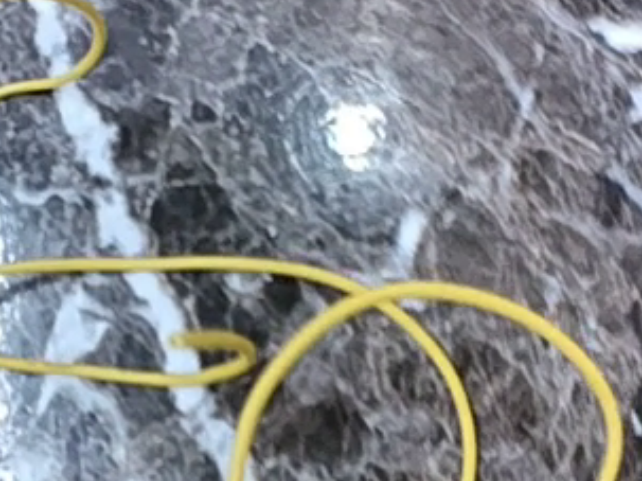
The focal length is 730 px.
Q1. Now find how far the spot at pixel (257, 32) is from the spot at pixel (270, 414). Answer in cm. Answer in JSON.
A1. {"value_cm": 6.4}

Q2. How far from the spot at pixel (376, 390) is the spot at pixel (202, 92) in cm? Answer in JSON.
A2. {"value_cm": 5.6}

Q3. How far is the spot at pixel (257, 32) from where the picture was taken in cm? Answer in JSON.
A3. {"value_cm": 12.2}

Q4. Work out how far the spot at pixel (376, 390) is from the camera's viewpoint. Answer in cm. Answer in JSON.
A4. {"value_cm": 10.5}

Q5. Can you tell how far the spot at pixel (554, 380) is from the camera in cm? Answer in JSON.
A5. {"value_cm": 10.5}

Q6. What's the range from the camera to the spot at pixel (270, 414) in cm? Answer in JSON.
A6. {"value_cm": 10.5}

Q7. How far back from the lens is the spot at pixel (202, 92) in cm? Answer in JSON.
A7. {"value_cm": 11.9}

